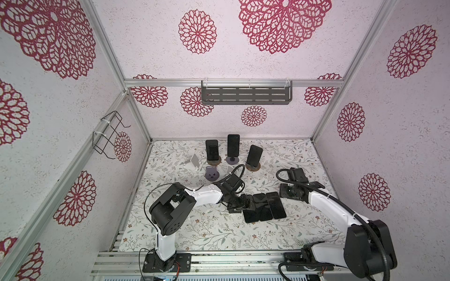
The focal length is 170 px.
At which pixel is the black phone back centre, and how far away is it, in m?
(233, 140), 1.015 m
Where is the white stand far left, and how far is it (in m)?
(194, 160), 1.034 m
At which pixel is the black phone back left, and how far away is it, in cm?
(212, 146), 112.9 cm
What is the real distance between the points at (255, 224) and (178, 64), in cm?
89.6
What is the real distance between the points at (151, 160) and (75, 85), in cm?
56.0
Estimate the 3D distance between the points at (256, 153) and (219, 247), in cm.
50.2
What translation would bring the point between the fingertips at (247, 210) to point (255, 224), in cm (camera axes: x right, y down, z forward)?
3.8, 6.9, -1.2
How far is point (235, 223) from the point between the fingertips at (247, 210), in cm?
8.8
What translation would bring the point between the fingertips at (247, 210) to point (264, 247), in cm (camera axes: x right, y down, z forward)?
6.9, 14.6, -8.0
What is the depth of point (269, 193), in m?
0.974
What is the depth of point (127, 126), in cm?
89.9
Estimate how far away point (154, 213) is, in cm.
50.4
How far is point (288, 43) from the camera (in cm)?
82.3
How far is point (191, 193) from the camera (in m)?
0.538
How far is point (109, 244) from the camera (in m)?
0.852
